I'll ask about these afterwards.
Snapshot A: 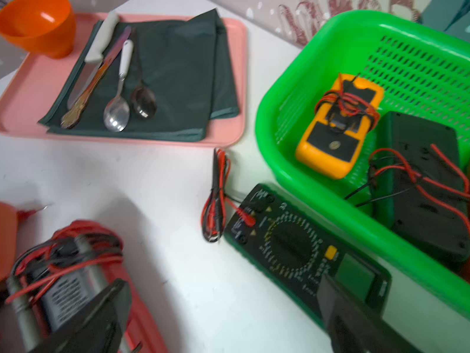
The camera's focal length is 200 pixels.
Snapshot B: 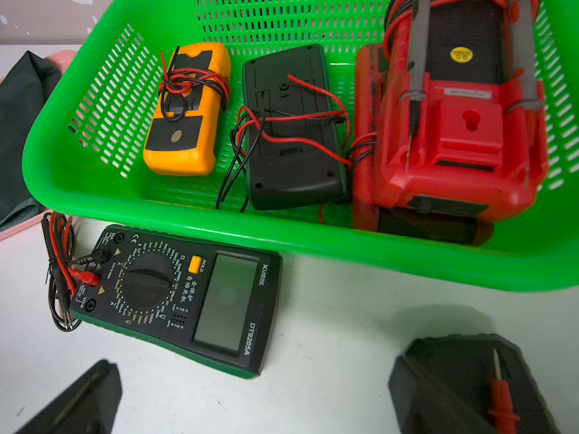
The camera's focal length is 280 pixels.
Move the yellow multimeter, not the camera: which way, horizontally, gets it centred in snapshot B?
right
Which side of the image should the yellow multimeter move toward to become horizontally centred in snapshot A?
left
